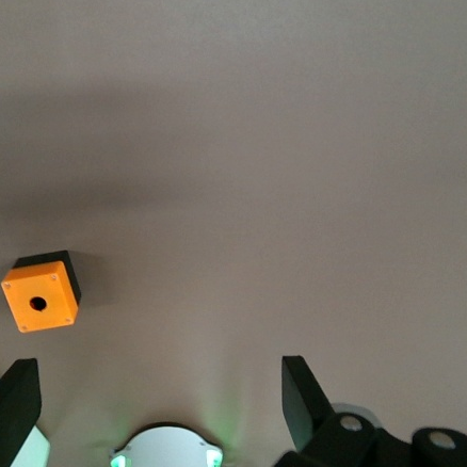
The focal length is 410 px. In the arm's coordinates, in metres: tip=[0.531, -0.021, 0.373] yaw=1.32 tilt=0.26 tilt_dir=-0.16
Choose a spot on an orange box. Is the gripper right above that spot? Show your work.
Orange box: at (41, 295)
Spot straight below the gripper: (168, 149)
Gap right in the image ≈ -0.163 m
Gap up in the image ≈ -0.167 m
Image right, in the arm's axes = (cos(yaw), sin(yaw)) = (cos(1.32), sin(1.32)) = (0.248, 0.969)
Image up, in the arm's axes = (-sin(yaw), cos(yaw)) = (-0.969, 0.248)
Move = gap right × image right + gap up × image up = -0.163 × (0.248, 0.969) + (-0.167) × (-0.969, 0.248) = (0.121, -0.199) m
Goal = tip + move = (0.531, -0.021) + (0.121, -0.199) = (0.652, -0.220) m
Distance to move = √(0.121² + (-0.199)²) = 0.233 m
Lined up (within 0.02 m)? 0.233 ≥ 0.02, so no
